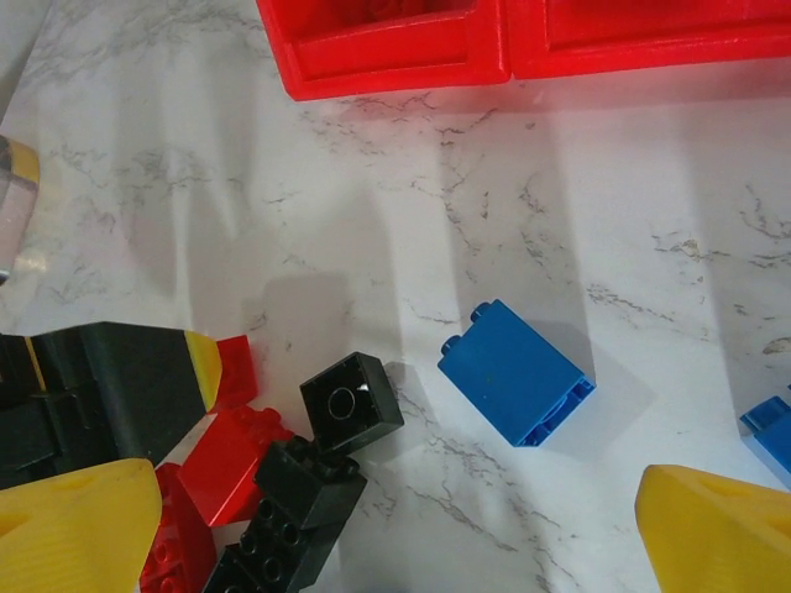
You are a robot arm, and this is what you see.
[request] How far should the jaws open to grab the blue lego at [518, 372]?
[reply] 3.2 centimetres
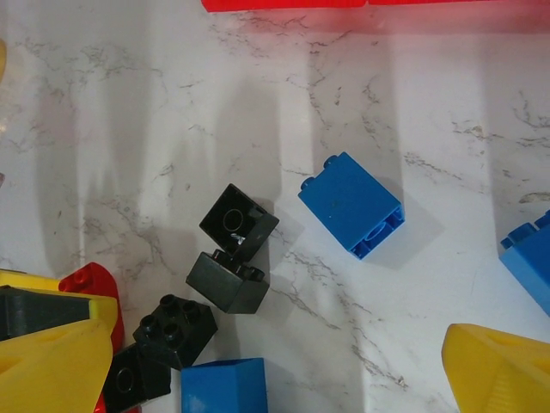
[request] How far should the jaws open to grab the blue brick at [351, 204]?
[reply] 3.2 centimetres
